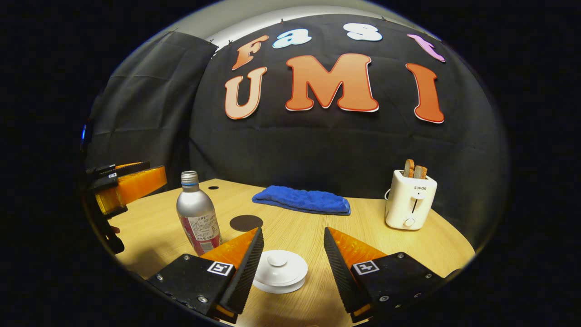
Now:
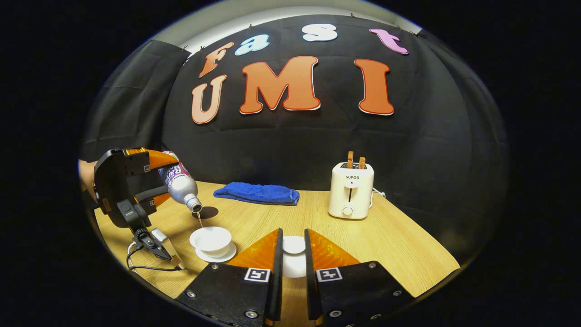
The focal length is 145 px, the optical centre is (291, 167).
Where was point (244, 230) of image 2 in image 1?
[303, 247]
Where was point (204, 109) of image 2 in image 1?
[240, 103]
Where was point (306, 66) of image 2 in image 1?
[360, 65]
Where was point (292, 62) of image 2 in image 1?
[344, 59]
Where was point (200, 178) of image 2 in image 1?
[233, 179]
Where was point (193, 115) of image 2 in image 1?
[226, 109]
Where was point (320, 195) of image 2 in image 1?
[369, 203]
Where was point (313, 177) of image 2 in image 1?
[363, 184]
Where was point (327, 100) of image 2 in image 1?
[384, 103]
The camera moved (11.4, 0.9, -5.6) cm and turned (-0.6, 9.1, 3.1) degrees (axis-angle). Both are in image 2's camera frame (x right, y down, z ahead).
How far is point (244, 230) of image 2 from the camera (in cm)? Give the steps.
Match in image 1: (303, 247)
Lens distortion: too large to triangulate
Depth: about 33.2 cm
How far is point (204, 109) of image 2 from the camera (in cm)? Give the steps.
Match in image 1: (240, 103)
Lens distortion: too large to triangulate
Depth: about 66.1 cm
